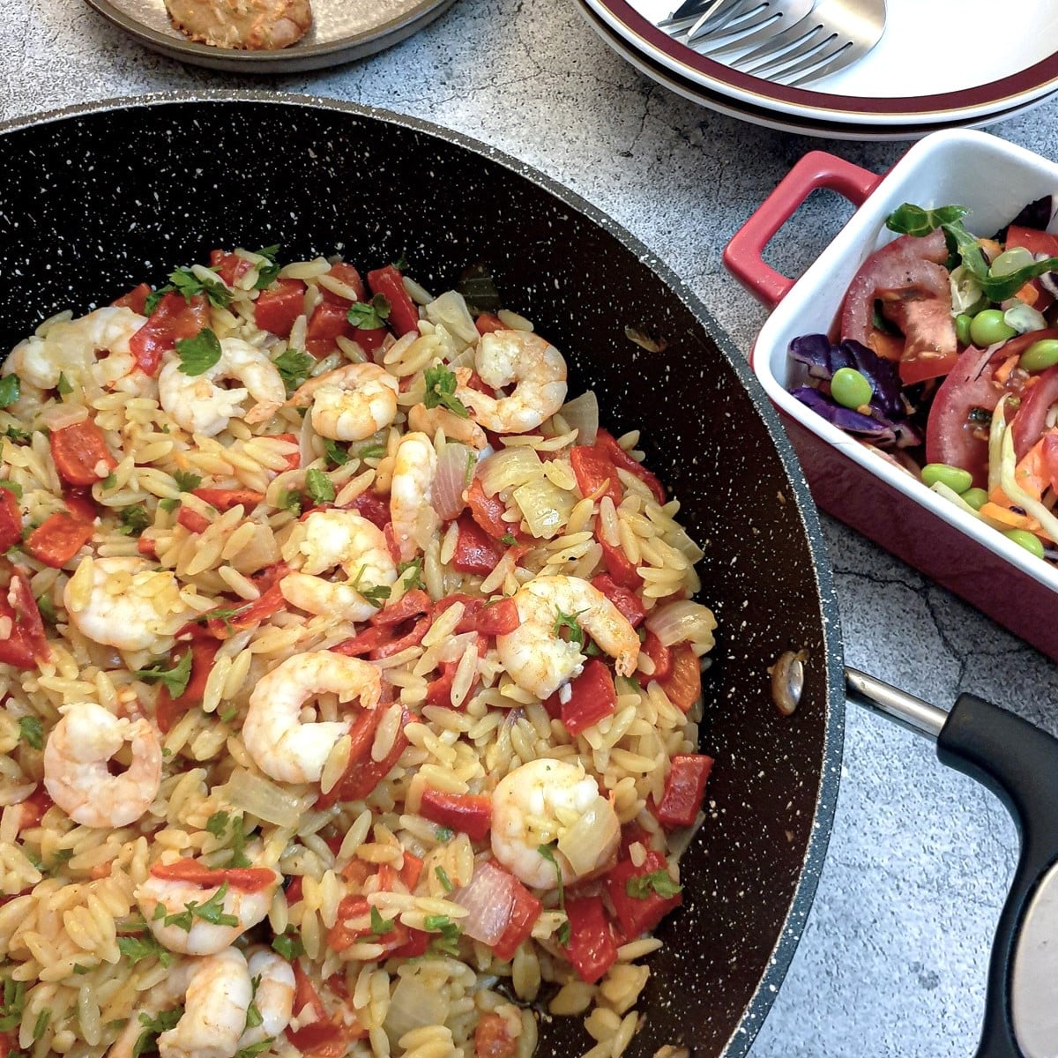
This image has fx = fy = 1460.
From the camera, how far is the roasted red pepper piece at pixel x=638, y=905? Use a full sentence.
The depth of the roasted red pepper piece at pixel x=638, y=905 is 0.443 m.

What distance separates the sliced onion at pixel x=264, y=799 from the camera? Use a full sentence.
The range from the camera to the sliced onion at pixel x=264, y=799 is 0.435 m.

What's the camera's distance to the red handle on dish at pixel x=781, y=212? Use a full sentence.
In this image, the depth of the red handle on dish at pixel x=781, y=212 is roughly 0.489 m.

